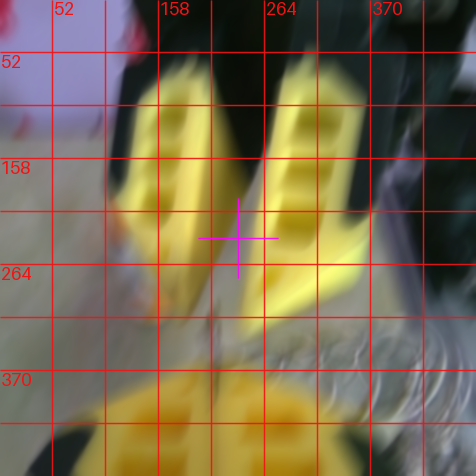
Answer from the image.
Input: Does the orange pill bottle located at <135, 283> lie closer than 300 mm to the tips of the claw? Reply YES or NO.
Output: YES
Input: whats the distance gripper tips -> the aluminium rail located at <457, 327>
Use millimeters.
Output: approx. 299 mm
